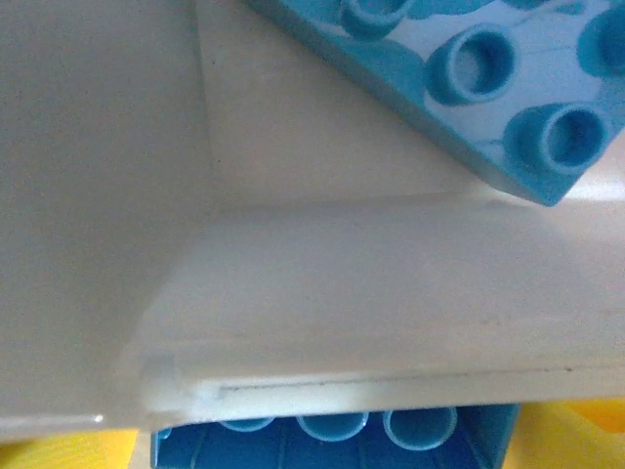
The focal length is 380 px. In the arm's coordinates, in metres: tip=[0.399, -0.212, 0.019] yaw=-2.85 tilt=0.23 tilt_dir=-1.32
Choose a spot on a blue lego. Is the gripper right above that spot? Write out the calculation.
Blue lego: pixel (332, 438)
Going straight down, the gripper lands at: (310, 380)
Offset right in the picture ≈ 0.003 m
Offset up in the picture ≈ 0.006 m (measured parallel to the ground, though from here the point appears below the landing spot)
Picture right, in the arm's axes = (cos(yaw), sin(yaw)) = (cos(-2.85), sin(-2.85)) = (-0.958, -0.287)
Picture up, in the arm's axes = (-sin(yaw), cos(yaw)) = (0.287, -0.958)
Move = offset right · picture right + offset up · picture up = 0.003 · (-0.958, -0.287) + 0.006 · (0.287, -0.958) = (-0.001, -0.007) m
New position = tip + move = (0.399, -0.212) + (-0.001, -0.007) = (0.398, -0.219) m
Distance to move = √((-0.001)² + (-0.007)²) = 0.007 m
Lined up (within 0.02 m)? 0.007 < 0.02, so yes
